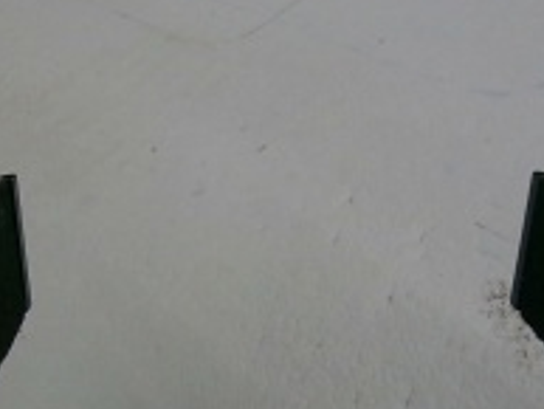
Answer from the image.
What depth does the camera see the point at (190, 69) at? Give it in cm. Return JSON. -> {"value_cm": 27.6}
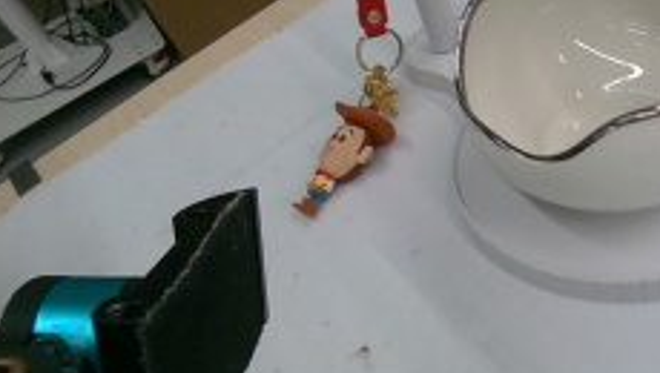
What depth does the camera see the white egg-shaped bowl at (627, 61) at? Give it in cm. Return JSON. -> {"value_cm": 28.8}
